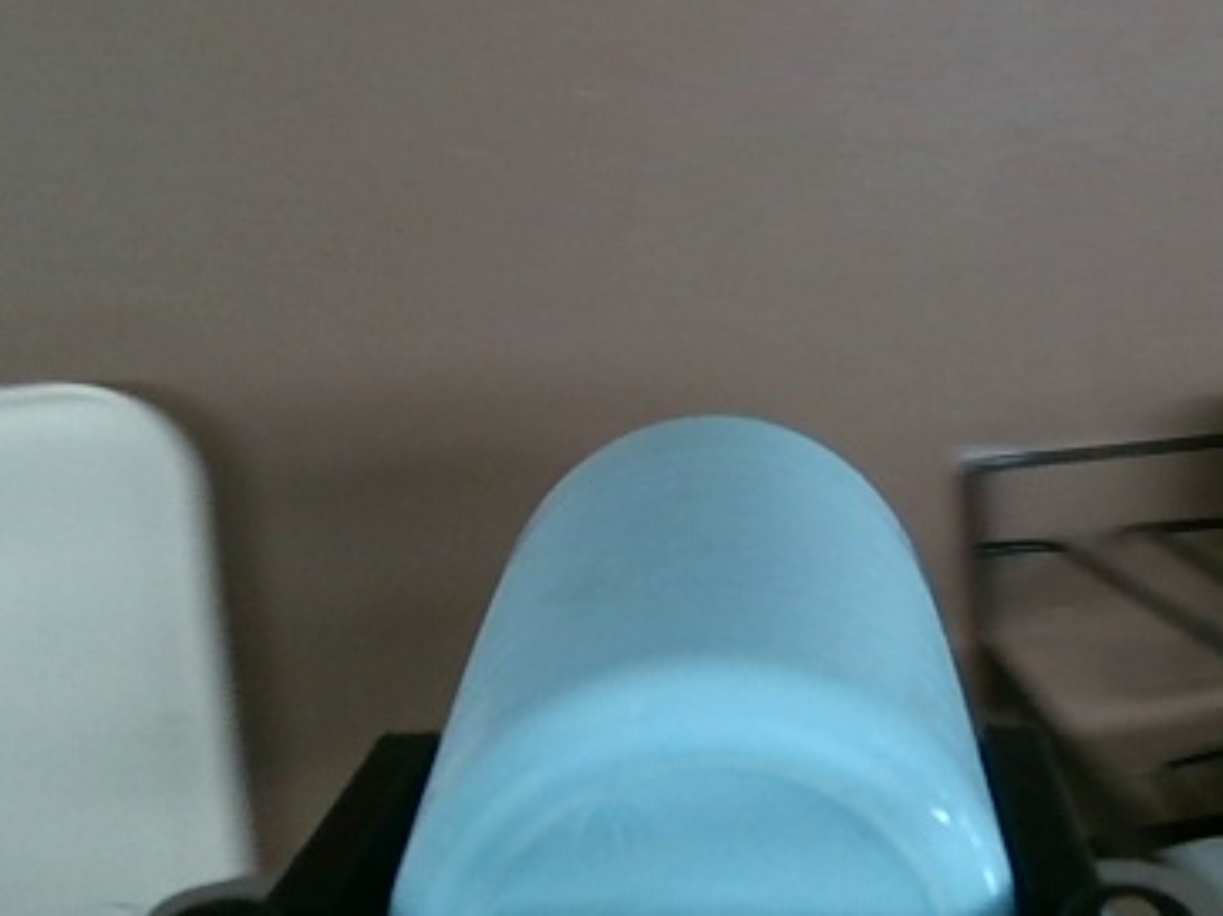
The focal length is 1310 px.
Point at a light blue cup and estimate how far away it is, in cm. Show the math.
Pixel: (705, 850)
Endpoints: (443, 750), (975, 750)
Apparent size = 975 - 443 = 532 px
Physical size: about 4.9 cm
Depth = focal length * physical size / apparent size = 1310 * 4.9 / 532 = 12.1 cm
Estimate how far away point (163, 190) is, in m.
0.372
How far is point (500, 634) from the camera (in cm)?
14.0
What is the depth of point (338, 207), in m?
0.378
